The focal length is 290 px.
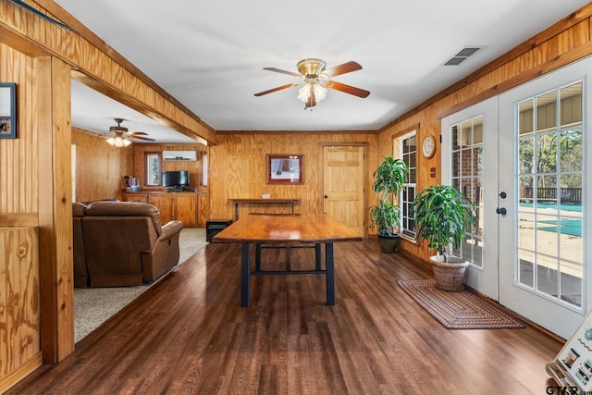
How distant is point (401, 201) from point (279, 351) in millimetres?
4119

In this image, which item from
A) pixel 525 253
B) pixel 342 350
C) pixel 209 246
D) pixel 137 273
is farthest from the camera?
pixel 209 246

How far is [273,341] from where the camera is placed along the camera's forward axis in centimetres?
213

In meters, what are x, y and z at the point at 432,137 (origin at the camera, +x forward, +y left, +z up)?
(4.06, -1.89, 0.83)

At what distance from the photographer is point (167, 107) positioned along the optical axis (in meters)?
3.89

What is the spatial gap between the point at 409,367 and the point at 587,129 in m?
1.98

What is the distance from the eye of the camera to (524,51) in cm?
248

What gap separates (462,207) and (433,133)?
4.52 feet

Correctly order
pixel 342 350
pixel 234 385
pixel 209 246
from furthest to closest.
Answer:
pixel 209 246, pixel 342 350, pixel 234 385

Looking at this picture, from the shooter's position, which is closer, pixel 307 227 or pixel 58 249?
pixel 58 249

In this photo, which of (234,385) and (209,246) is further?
(209,246)

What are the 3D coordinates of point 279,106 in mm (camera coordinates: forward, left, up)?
(4453, 246, 1376)

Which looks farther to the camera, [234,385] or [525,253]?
[525,253]

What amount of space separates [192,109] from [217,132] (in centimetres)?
172

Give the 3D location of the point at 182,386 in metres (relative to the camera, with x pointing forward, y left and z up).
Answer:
(1.66, 0.64, -1.06)

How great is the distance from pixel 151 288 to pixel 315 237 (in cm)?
209

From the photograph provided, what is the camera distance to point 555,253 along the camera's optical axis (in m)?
2.23

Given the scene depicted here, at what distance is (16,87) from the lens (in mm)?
1885

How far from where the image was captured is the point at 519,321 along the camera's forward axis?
2.43 meters

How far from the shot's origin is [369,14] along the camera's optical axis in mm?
2072

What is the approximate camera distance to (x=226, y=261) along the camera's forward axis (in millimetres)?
4449

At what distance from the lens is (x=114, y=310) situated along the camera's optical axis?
2668mm

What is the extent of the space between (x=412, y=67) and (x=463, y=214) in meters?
1.69
